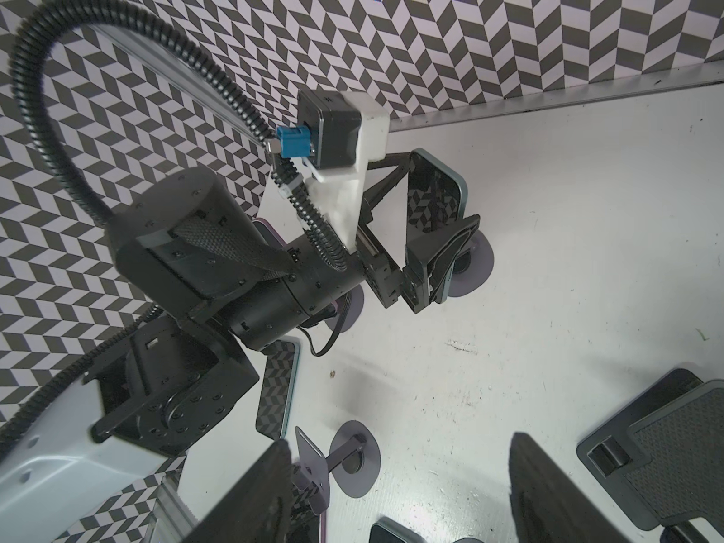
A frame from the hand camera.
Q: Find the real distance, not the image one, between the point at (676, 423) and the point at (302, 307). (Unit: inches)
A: roughly 9.6 in
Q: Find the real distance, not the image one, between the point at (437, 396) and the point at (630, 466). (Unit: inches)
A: roughly 7.4 in
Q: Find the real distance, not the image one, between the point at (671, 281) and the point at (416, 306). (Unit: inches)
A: roughly 9.3 in
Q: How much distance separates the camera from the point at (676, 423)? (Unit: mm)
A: roughly 166 mm
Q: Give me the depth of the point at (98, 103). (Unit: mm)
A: roughly 523 mm
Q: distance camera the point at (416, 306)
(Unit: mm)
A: roughly 250 mm
